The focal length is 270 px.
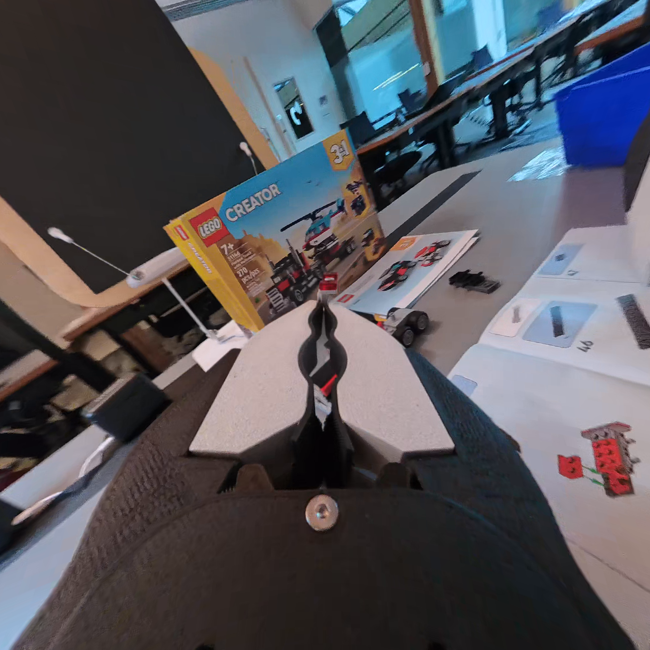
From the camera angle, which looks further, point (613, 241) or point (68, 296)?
point (68, 296)

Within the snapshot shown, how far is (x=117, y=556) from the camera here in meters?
0.047

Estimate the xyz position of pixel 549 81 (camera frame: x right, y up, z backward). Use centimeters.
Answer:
(346.5, 376.3, -420.7)

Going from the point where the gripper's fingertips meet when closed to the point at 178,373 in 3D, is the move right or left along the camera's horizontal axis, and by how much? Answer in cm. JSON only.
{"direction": "left", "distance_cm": 24.4}

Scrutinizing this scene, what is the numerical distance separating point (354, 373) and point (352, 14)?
6356 mm

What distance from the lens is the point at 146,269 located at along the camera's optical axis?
12.93 inches

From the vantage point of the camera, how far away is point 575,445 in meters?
0.147

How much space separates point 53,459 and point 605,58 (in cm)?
227.1

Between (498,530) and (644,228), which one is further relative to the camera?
(644,228)

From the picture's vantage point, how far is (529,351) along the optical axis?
0.201 meters

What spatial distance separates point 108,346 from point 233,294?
2183 mm

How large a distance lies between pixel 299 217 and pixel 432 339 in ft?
0.722

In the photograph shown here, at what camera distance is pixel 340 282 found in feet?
1.343

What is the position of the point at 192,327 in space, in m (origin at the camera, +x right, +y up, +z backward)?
(-0.875, -0.015, -1.805)

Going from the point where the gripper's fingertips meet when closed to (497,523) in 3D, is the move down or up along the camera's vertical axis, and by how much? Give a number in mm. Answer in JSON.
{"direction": "down", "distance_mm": 47}

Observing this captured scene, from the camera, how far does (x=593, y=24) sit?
3.704m

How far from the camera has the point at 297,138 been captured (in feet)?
15.384

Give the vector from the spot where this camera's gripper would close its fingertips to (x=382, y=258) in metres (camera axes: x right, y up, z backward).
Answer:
(0.095, 0.101, -0.307)

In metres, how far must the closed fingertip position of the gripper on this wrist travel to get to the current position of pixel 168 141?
0.373

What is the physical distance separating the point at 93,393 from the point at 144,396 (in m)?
3.234

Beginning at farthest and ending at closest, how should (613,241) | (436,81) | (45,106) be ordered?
(436,81)
(45,106)
(613,241)

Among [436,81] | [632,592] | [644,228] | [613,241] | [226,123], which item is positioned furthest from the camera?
[436,81]

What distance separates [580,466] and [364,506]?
15.8cm

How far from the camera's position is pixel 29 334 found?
105.6 centimetres

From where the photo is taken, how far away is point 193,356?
1.565 feet

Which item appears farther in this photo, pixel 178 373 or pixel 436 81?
pixel 436 81

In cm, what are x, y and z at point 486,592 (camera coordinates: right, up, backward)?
(2.4, -4.0, -4.1)
